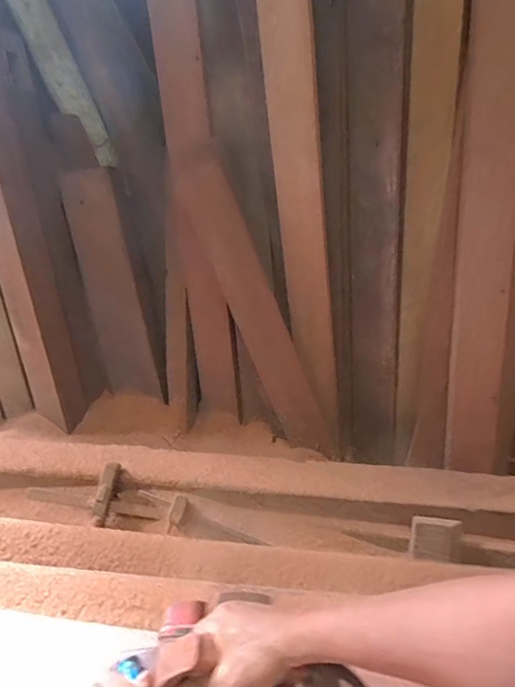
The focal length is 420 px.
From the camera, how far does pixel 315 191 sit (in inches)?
37.10

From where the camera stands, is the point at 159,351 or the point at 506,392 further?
the point at 506,392

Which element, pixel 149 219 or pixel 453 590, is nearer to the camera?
pixel 453 590

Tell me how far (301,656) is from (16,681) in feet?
1.458

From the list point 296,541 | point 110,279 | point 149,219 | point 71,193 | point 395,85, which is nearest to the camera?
point 395,85

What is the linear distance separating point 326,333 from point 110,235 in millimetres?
621

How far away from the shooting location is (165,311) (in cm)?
119.9

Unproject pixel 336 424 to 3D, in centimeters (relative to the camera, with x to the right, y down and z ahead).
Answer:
(21.0, 21.5, 111.9)

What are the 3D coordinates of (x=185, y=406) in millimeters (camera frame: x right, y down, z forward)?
(-203, 178, 1187)

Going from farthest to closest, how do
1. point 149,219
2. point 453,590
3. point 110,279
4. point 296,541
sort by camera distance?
1. point 149,219
2. point 110,279
3. point 296,541
4. point 453,590

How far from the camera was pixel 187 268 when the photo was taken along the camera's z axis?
106.6cm

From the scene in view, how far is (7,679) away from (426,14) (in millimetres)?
1346

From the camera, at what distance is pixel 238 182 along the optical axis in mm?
926

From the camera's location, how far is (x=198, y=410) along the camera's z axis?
118.8cm

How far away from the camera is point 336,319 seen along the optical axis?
3.471ft

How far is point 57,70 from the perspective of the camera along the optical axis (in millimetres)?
1148

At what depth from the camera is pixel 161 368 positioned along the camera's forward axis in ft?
3.917

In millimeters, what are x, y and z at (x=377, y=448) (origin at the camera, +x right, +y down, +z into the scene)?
(320, 277, 1119)

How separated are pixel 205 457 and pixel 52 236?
67.7 centimetres

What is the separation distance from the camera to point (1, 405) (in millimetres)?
1238

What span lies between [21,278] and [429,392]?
42.72 inches

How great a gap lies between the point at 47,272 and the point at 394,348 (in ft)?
2.991

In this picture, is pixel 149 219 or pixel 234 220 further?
pixel 149 219
